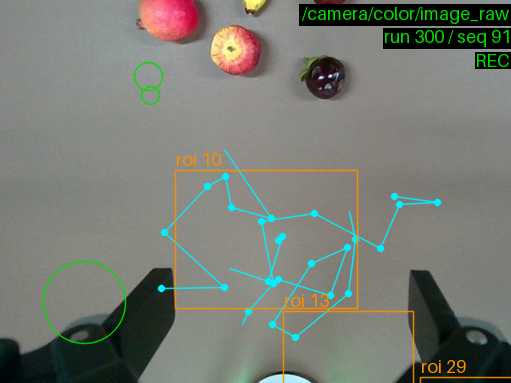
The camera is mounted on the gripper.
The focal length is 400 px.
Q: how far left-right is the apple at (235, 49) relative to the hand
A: 102 millimetres to the left
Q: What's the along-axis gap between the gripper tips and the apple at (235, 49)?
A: 404 millimetres
